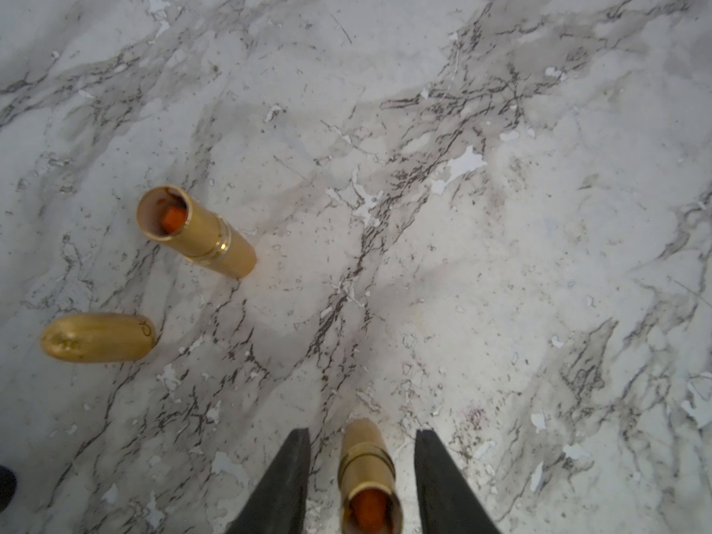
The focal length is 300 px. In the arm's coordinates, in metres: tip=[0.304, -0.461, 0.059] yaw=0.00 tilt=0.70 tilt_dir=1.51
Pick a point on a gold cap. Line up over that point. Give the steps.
Gold cap: pixel (99, 337)
Spot straight below the gripper: (355, 414)
Gap right in the image ≈ -0.094 m
Gap up in the image ≈ 0.031 m
Image right, in the arm's axes = (cos(yaw), sin(yaw)) = (cos(0.00), sin(0.00)) = (1.000, 0.000)
Image up, in the arm's axes = (-sin(yaw), cos(yaw)) = (0.000, 1.000)
Move = gap right × image right + gap up × image up = -0.094 × (1.000, 0.000) + 0.031 × (0.000, 1.000) = (-0.094, 0.031) m
Target = tip + move = (0.304, -0.461) + (-0.094, 0.031) = (0.210, -0.430) m
Distance to move = √((-0.094)² + 0.031²) = 0.099 m
Lined up before the move (within 0.02 m)? 0.099 ≥ 0.02, so no
